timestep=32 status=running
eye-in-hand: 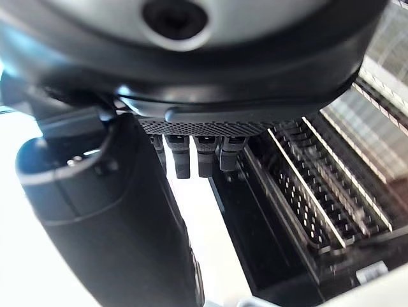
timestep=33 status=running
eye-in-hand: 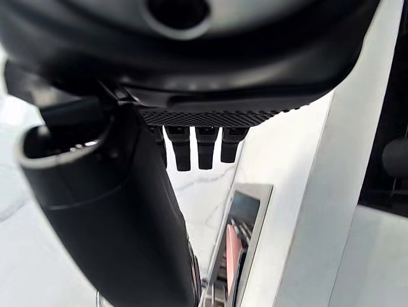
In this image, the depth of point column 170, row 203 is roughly three inches.
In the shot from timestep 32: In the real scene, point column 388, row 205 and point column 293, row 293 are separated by nine inches, point to point.
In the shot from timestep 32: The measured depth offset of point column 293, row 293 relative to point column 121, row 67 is nine inches.
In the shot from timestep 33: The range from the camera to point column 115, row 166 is two inches.
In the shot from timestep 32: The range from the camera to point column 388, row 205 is thirteen inches.
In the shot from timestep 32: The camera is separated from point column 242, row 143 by five inches.
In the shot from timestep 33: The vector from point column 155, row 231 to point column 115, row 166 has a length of one inch.
